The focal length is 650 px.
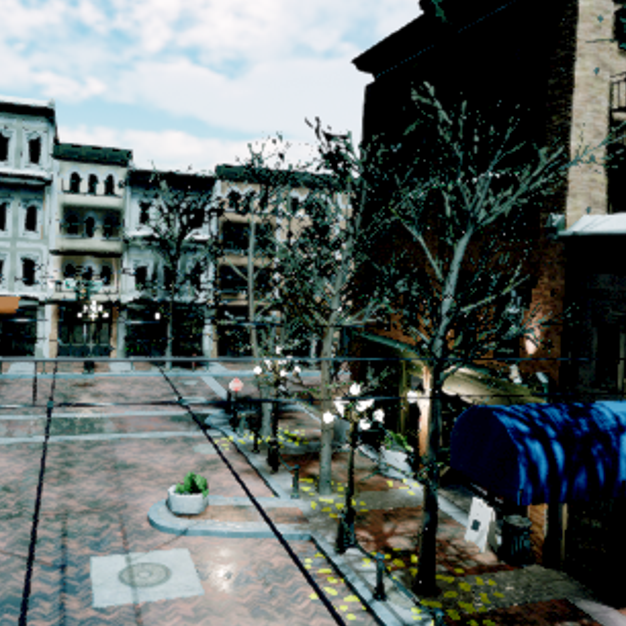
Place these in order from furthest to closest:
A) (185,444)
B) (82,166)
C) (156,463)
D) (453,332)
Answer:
(82,166)
(185,444)
(156,463)
(453,332)

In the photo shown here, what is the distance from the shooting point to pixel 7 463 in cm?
1993

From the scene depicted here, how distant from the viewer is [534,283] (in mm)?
15244

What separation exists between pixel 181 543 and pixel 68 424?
1104cm

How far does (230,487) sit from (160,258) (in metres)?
22.1

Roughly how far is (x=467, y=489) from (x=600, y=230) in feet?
31.0

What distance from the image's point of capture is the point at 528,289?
1542 cm

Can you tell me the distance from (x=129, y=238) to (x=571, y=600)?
30043mm

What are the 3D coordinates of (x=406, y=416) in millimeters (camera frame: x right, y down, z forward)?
(2955, 3212, 21226)

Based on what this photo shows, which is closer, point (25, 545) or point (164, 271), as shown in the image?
point (25, 545)

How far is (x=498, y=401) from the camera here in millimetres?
16788

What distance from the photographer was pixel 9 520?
1596 cm

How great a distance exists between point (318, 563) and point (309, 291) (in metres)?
6.75

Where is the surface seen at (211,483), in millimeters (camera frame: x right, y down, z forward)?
(-2937, 4857, 19280)

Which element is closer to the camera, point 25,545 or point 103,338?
point 25,545

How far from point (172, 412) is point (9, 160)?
1845 centimetres

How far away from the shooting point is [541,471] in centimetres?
1026

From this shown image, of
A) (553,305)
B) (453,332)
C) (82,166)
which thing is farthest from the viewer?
(82,166)

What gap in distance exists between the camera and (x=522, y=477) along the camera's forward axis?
1015cm

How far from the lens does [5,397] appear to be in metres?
28.0

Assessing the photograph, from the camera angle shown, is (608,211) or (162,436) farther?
(162,436)

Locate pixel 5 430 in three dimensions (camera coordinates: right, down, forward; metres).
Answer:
(-10.85, 4.06, 23.25)

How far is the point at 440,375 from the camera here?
512 inches
